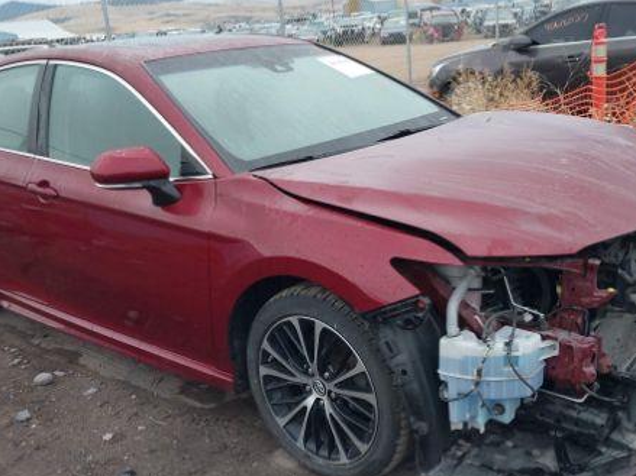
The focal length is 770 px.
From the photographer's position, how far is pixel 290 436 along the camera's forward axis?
10.00 ft

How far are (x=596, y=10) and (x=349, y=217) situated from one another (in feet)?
23.6

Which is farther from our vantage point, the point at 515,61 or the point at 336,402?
the point at 515,61

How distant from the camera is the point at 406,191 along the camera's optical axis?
266 centimetres

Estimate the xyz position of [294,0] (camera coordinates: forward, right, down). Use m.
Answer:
(11.49, -0.35, -3.55)

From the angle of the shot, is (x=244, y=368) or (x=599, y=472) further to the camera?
(x=244, y=368)

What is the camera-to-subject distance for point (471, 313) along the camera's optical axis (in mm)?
2580

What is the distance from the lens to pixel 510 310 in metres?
2.64

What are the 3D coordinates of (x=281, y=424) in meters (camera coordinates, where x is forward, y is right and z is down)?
(3.06, -0.14, 0.74)

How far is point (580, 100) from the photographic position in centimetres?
835

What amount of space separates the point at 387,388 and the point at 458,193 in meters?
0.71

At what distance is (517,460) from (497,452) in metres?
0.07

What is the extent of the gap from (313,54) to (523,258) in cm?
205

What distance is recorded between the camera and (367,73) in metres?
4.14

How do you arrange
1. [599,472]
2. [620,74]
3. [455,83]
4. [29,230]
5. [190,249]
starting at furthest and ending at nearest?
[455,83], [620,74], [29,230], [190,249], [599,472]

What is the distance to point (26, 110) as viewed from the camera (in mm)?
3965

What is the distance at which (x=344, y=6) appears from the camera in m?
15.5

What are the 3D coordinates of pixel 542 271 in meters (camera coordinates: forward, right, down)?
(2.83, 0.82, 0.12)

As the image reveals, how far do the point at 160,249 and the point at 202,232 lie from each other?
0.90 ft

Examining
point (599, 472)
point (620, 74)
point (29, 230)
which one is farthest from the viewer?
point (620, 74)

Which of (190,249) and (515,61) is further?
(515,61)

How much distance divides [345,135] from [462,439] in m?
1.44

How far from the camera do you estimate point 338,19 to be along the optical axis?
14558 millimetres
